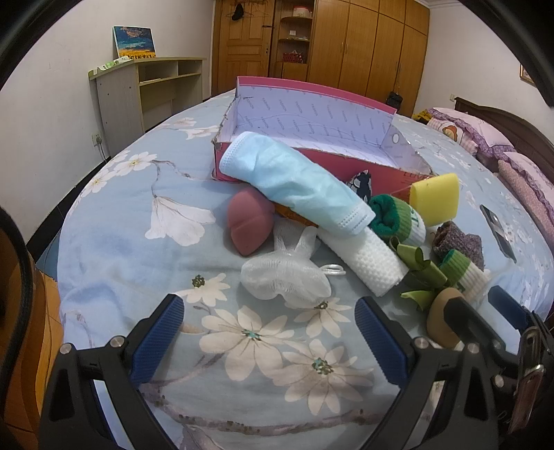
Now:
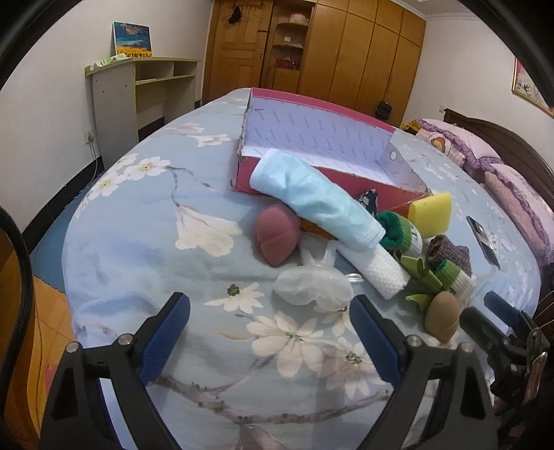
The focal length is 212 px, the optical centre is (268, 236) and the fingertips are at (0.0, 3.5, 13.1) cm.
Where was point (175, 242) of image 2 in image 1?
[146, 232]
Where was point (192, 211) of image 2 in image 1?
[167, 202]
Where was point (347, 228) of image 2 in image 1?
[325, 211]
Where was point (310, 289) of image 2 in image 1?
[275, 281]
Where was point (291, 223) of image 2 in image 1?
[261, 208]
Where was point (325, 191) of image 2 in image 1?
[299, 170]
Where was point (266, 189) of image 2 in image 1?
[235, 173]
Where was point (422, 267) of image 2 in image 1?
[422, 258]
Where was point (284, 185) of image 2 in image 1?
[252, 166]
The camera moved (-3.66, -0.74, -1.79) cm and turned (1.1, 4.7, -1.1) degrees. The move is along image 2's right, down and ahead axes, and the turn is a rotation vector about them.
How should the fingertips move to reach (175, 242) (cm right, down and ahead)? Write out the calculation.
Same point in image 1: (146, 232)
Lens distortion: too large to triangulate
Depth ~ 16.9 cm
Right of the camera ~ -7.9 cm
Down from the camera ~ 0.5 cm
From the fingertips = (right, down, depth) - fingertips = (-7.9, 0.5, 16.9) - (0.0, 3.5, 13.1) = (-7.9, -3.0, 3.8) cm
Is that point where the fingertips would close? no
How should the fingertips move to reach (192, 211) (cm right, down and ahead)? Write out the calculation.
Same point in image 1: (167, 202)
Lens distortion: too large to triangulate
Depth ~ 19.7 cm
Right of the camera ~ -7.4 cm
Down from the camera ~ -2.4 cm
From the fingertips = (right, down, depth) - fingertips = (-7.4, -2.4, 19.7) - (0.0, 3.5, 13.1) = (-7.4, -5.9, 6.6) cm
Is that point where the fingertips would close? no
